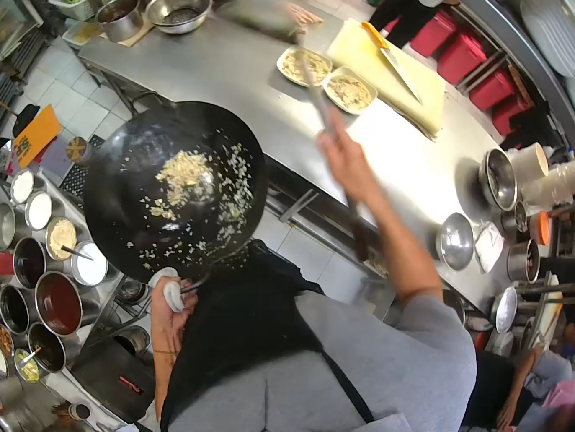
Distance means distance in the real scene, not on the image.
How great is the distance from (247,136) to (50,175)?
5.004ft

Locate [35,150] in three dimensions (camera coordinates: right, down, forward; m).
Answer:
(-1.343, -0.348, 0.860)

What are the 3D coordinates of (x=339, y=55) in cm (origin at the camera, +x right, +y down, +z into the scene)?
(19.4, -51.6, 72.0)

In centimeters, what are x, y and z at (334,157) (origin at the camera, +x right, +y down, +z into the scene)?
(7.2, -8.6, 37.9)

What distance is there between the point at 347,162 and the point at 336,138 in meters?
0.042

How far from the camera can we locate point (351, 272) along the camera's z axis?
1.408 meters

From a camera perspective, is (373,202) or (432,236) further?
(432,236)

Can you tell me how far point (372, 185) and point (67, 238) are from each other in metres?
0.703

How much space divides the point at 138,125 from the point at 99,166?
0.478 feet

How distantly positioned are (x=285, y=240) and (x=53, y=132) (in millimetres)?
1455

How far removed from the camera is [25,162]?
832mm

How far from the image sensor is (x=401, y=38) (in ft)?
5.095

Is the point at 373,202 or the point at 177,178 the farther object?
the point at 177,178

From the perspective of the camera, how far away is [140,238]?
0.519m

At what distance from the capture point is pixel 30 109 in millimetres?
1098

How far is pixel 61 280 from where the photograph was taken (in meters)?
0.484

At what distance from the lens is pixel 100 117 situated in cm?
129.4

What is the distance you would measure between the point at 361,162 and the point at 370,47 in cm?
65.9

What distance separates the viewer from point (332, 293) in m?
1.462

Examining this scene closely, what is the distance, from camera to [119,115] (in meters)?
1.316
